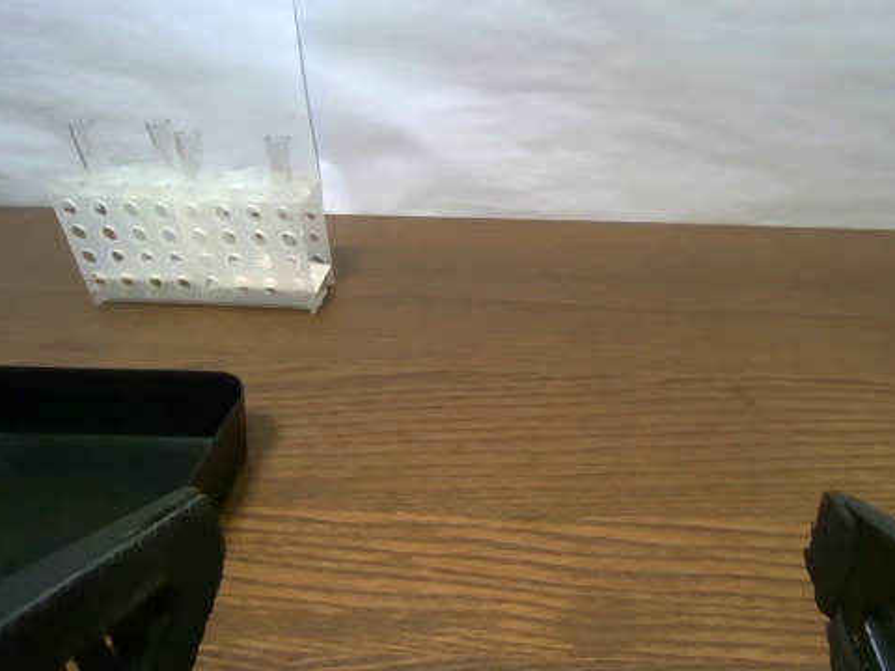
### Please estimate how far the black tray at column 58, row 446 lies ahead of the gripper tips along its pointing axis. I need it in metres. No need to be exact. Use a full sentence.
The approach depth from the fingertips to the black tray is about 0.19 metres.

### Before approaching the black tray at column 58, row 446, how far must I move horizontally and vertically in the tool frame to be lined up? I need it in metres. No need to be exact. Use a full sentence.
The alignment correction needed for the black tray at column 58, row 446 in the gripper's frame is 0.26 metres left and 0.14 metres down.

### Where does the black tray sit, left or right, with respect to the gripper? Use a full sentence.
The side of the gripper that the black tray is on is the left.

